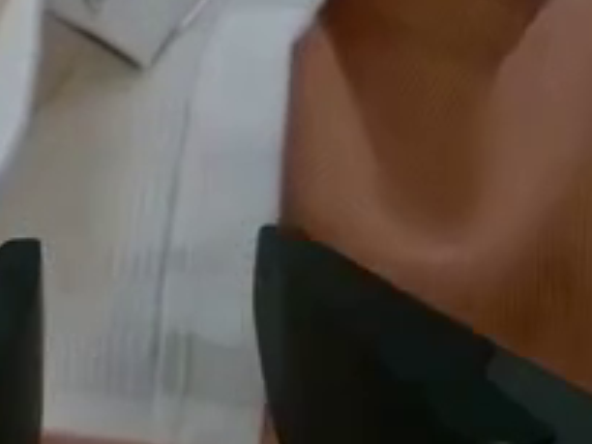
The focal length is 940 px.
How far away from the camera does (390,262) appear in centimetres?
13.0

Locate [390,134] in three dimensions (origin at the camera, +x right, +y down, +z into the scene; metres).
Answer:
(0.013, -0.013, 0.143)

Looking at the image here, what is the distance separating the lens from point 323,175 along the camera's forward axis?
0.433ft

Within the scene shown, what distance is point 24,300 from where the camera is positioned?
0.083 meters

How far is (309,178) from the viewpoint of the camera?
0.132 meters

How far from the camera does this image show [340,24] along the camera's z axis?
15.0cm

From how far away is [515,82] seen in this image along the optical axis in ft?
0.460

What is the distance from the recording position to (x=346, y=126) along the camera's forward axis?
136 millimetres

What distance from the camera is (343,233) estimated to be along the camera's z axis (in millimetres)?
130

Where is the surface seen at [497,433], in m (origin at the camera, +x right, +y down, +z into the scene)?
(0.013, 0.014, 0.068)

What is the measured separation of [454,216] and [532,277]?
1.2cm

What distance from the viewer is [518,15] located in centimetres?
14.8

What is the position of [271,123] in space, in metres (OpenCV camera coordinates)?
(-0.004, -0.014, 0.132)
